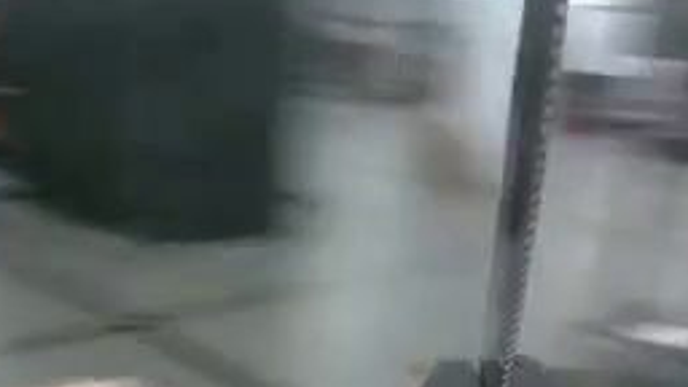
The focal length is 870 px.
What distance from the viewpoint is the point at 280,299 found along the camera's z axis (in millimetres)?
3843

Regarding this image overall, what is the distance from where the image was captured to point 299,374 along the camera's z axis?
3.523 meters

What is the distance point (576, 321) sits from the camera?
346.6 cm

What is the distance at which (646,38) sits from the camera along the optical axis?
130.87 inches

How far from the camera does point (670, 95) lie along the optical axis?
3279 millimetres

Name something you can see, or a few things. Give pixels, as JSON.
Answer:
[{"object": "serrated blade", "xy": [511, 291]}, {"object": "knife", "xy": [536, 49]}]

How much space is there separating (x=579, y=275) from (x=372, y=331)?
893 mm

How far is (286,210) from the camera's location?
375.6cm

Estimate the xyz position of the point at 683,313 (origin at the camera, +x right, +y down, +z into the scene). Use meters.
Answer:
(1.302, 0.458, 3.245)

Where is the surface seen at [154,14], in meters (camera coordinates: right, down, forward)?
(-0.771, -0.729, 3.692)

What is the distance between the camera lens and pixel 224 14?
3.695 metres

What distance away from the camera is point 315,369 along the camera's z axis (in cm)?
355.5
